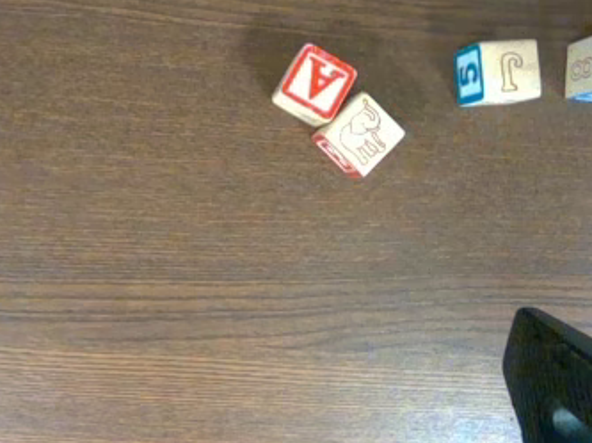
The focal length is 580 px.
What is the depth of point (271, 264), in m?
0.309
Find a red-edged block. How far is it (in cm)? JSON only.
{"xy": [319, 79], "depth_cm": 28.7}
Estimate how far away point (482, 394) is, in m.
0.310
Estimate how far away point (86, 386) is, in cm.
29.8
